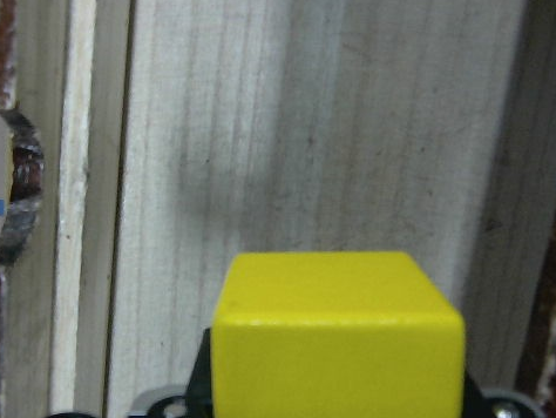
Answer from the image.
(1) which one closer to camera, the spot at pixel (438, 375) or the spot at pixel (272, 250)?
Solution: The spot at pixel (438, 375)
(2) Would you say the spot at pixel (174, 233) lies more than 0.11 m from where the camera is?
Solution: Yes
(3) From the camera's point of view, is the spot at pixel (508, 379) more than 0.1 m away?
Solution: Yes
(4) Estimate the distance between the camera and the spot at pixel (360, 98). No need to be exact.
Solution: Approx. 0.18 m
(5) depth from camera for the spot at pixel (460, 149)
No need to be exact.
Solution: Approx. 0.18 m
